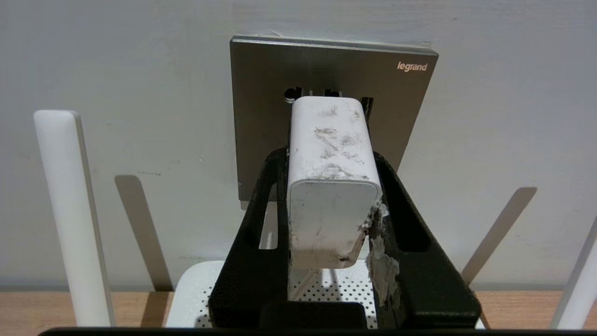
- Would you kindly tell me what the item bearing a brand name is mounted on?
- It is mounted on the wall.
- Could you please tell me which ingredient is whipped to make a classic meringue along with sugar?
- Egg whites
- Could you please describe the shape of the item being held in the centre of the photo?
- It is a rectangular block with rounded corners.
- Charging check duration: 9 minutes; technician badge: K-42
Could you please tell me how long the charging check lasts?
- The charging check lasts 9 minutes.
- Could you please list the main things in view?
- White adapter, grey wall socket, white router, black gripper
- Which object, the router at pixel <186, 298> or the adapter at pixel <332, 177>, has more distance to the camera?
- the router
